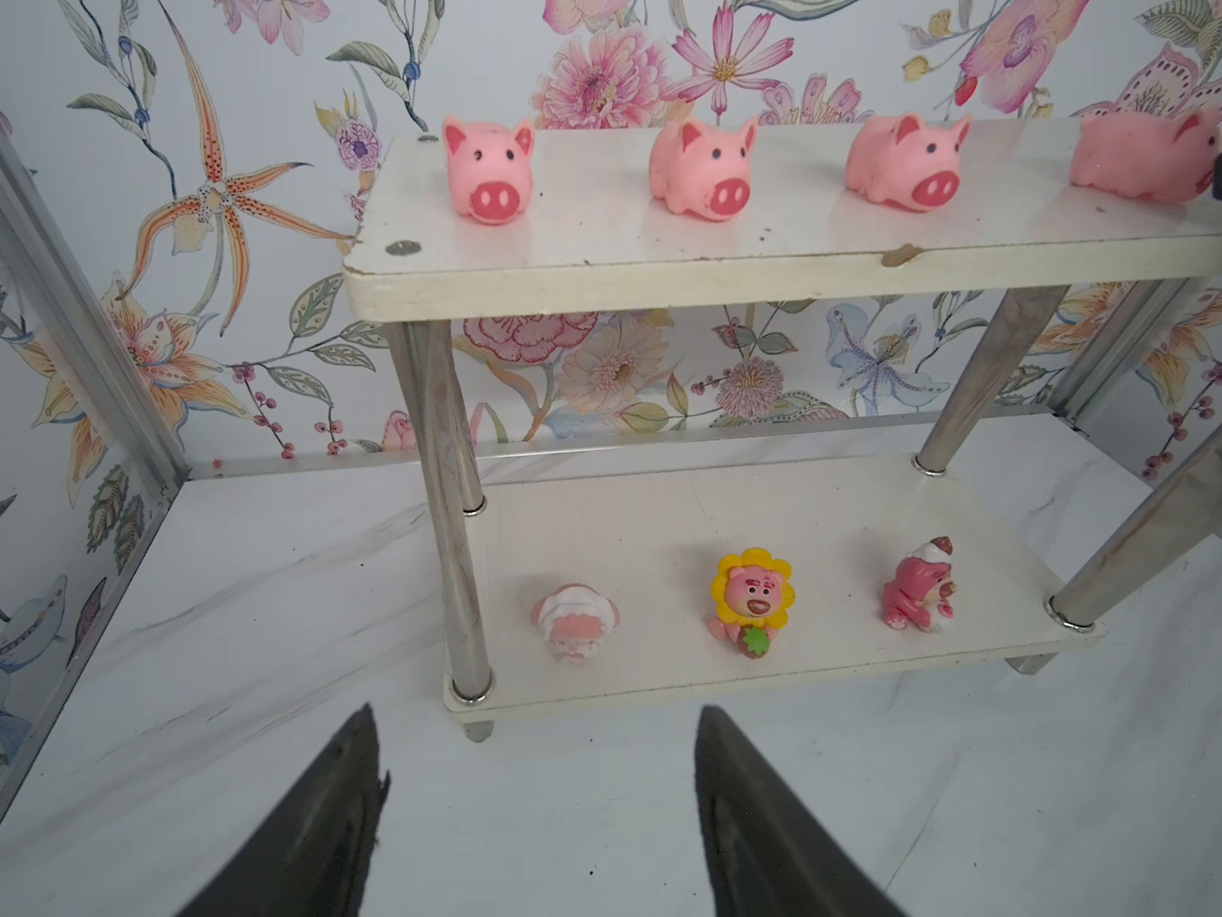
Horizontal move in the image needed to bring the whitish round-headed figurine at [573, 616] to the pink pig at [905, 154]: right.
Left/right direction to push the two-tier white chrome-legged rack at [640, 533] to the pink pig: right.
the depth move for the pink pig to reach the two-tier white chrome-legged rack at [640, 533], relative to the camera, is farther
